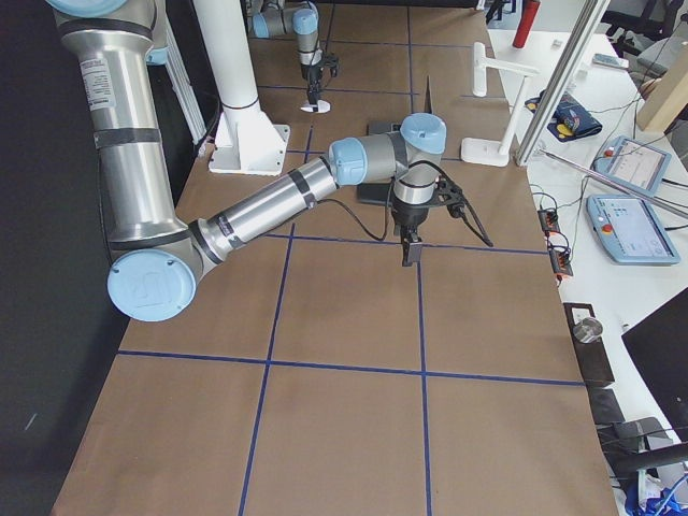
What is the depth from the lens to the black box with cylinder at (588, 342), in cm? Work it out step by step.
Edge pixels: (580, 303), (597, 382)
Physical size ≈ 22.3 cm
Apparent size = √((597 - 580)² + (382 - 303)²) = 81 px
Focal length ≈ 400 px
Distance from the camera = focal length · physical size / apparent size = 400 · 22.3 / 81 = 110.1 cm
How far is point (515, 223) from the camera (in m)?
1.292
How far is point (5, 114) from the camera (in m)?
0.724
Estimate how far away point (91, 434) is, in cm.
92.6
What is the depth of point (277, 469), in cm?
88.7
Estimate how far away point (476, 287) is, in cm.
115.0
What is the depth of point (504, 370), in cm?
101.1
